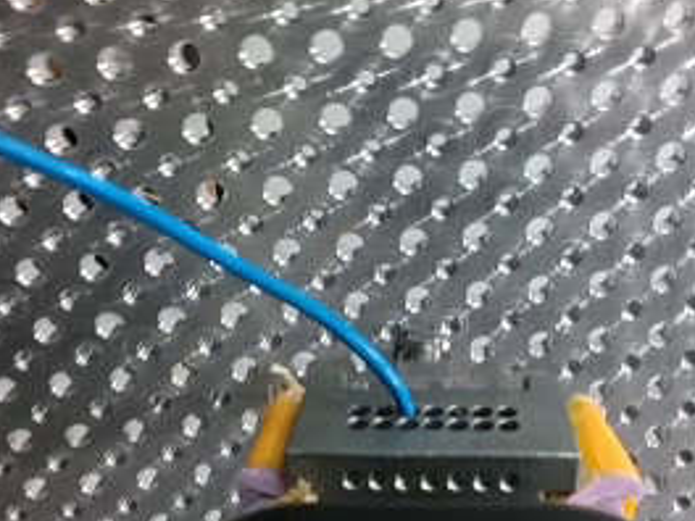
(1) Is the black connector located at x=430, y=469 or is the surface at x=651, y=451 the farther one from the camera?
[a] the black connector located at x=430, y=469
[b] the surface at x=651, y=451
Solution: b
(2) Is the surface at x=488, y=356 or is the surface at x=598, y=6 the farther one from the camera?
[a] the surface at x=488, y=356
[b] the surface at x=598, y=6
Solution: a
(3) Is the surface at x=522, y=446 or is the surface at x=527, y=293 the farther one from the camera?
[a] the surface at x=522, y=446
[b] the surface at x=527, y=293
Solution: b
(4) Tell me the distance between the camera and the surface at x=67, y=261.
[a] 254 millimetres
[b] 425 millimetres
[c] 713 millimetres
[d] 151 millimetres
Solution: a
